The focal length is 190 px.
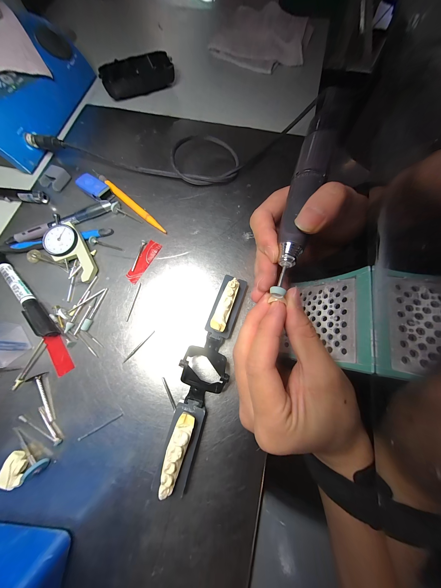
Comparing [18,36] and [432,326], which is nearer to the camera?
[432,326]

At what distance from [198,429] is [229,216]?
0.228m

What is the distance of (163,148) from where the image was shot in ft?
0.890

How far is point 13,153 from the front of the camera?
9.44 inches

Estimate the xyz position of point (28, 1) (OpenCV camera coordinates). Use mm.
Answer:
(-387, -589, 375)

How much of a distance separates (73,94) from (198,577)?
1.903 ft

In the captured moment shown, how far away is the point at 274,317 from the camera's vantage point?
0.122m

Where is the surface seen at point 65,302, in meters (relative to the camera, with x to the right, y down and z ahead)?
(-0.172, 0.010, 0.206)

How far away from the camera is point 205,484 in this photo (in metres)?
0.160

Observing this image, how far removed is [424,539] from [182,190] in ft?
1.185

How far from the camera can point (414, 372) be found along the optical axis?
11.6 centimetres

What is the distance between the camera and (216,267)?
8.44 inches

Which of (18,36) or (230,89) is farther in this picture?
(230,89)

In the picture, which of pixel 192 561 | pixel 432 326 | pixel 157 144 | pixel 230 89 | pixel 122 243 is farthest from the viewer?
pixel 230 89

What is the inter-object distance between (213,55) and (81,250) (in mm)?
411

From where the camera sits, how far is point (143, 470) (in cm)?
16.0

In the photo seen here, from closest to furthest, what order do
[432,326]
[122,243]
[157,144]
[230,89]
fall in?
[432,326] < [122,243] < [157,144] < [230,89]

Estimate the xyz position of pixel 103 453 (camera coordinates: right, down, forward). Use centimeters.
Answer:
(-10.4, 14.2, 16.6)

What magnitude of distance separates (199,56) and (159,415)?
556mm

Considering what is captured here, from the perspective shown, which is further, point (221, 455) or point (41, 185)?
point (41, 185)

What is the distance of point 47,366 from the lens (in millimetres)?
187

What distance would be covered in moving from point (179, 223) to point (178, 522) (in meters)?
0.287

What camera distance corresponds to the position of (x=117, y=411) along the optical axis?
17.5 centimetres
